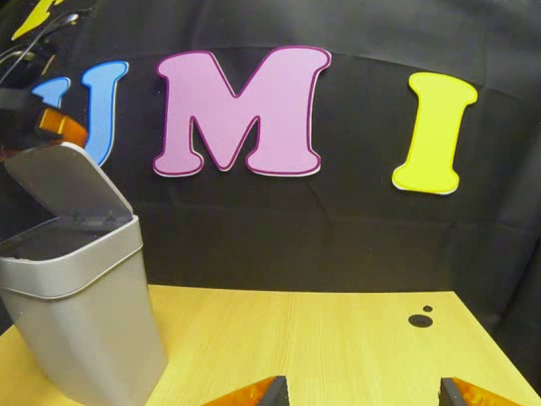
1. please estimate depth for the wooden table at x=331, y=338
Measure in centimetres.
54.5 cm
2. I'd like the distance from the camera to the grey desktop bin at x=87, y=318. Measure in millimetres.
299 mm
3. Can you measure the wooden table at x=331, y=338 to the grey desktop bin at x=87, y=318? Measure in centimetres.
44.1 cm
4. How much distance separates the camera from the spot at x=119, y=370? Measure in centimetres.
33.5 cm
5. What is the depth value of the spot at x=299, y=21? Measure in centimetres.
53.9 cm
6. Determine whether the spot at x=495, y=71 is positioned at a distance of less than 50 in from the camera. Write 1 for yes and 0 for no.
1
